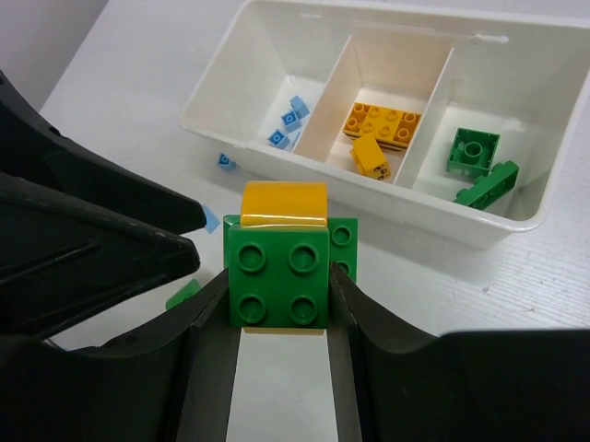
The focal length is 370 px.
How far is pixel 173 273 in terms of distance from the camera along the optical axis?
0.136 metres

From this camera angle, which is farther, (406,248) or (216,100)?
(216,100)

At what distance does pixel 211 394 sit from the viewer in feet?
0.298

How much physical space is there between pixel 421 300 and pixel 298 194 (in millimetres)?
197

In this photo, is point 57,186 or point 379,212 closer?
point 57,186

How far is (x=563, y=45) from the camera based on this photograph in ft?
0.755

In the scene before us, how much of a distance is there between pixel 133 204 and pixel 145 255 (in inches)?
2.05

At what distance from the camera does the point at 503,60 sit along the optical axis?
0.855 feet

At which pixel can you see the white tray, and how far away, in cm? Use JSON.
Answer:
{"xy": [277, 46], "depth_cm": 36.5}

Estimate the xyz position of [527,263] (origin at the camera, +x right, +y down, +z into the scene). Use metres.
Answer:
(0.173, 0.030, 0.271)

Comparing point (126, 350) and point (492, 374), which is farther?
point (126, 350)

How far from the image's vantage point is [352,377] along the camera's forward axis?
0.072 m

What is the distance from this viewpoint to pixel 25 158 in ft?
0.511

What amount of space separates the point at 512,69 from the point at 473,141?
5.6cm

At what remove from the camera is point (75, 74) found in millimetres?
551

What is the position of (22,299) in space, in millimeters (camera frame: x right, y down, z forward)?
(-94, 26, 123)

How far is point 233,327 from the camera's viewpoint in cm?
12.0

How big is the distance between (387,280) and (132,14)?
548mm
